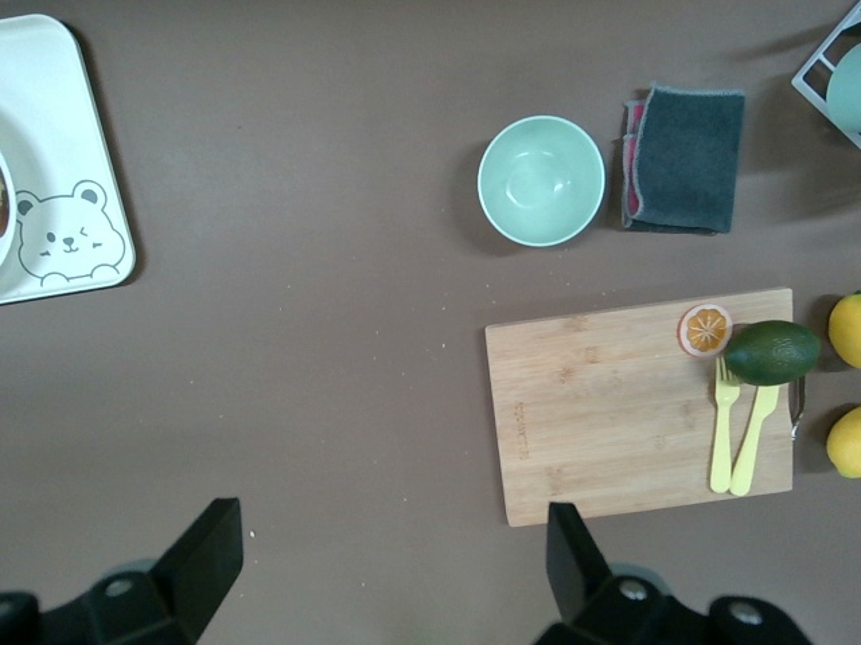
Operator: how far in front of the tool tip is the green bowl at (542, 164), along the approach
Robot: 0.377 meters
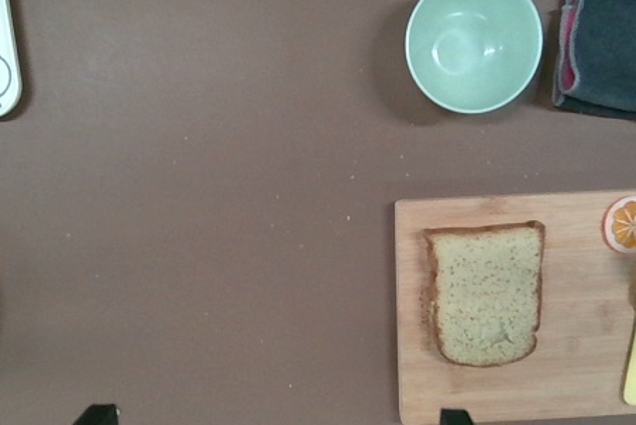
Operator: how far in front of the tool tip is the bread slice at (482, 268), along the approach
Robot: 0.362 meters
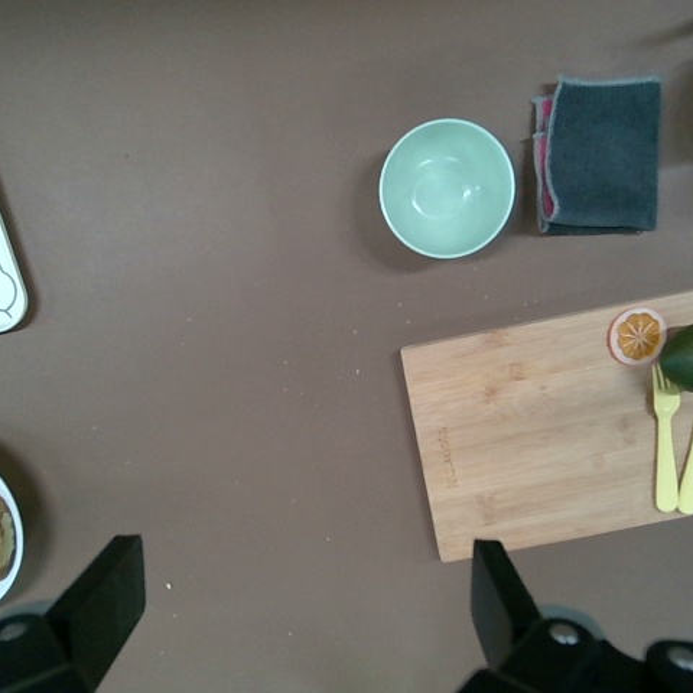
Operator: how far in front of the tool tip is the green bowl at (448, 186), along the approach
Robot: 0.385 meters
